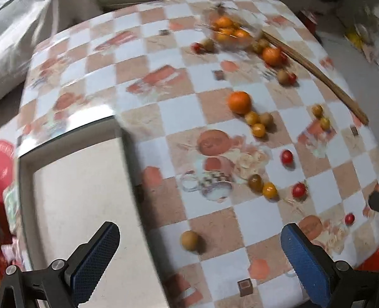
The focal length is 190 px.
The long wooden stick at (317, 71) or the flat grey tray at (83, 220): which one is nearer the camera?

the flat grey tray

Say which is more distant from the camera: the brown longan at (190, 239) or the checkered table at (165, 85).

the checkered table

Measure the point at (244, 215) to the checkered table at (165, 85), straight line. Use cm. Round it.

about 25 centimeters

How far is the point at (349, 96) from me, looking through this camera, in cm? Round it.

about 32 centimeters

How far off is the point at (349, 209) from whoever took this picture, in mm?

about 251 millimeters

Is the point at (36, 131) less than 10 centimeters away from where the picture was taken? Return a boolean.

false

